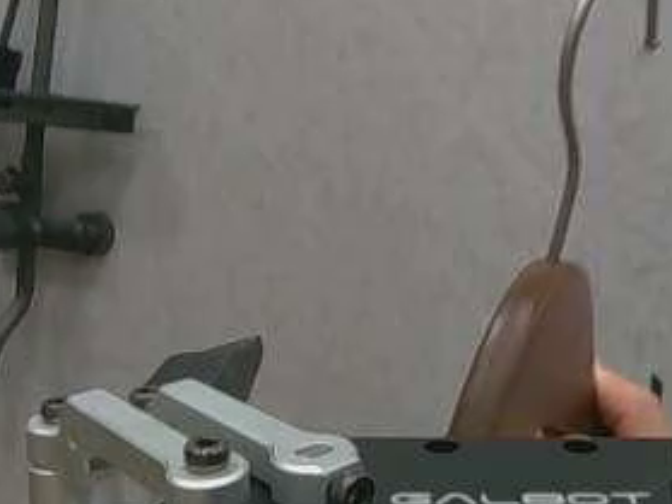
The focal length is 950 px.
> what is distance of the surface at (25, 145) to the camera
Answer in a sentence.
The depth of the surface at (25, 145) is 130.0 centimetres.
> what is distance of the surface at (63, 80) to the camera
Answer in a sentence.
The depth of the surface at (63, 80) is 135.3 centimetres.
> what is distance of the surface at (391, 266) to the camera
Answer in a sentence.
The depth of the surface at (391, 266) is 120.5 centimetres.
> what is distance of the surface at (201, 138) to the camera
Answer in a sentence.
The depth of the surface at (201, 138) is 128.4 centimetres.
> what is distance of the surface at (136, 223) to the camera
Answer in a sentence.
The depth of the surface at (136, 223) is 133.0 centimetres.
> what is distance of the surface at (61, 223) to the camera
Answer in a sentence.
The depth of the surface at (61, 223) is 133.1 centimetres.
